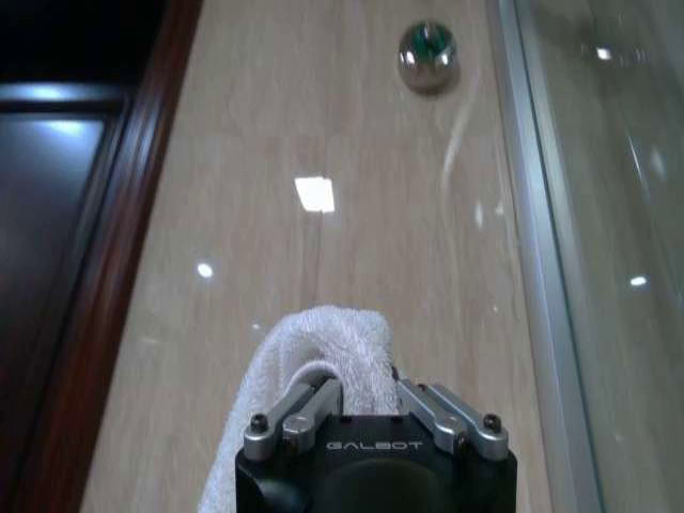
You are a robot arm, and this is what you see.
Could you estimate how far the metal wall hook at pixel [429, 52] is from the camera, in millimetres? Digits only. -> 509
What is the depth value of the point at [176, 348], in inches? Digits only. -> 16.8
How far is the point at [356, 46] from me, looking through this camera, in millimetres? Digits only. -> 564
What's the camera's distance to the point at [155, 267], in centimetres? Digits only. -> 46.4
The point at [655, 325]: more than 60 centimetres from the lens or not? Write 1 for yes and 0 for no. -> 0
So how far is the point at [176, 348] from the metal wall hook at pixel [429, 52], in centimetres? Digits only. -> 45.9
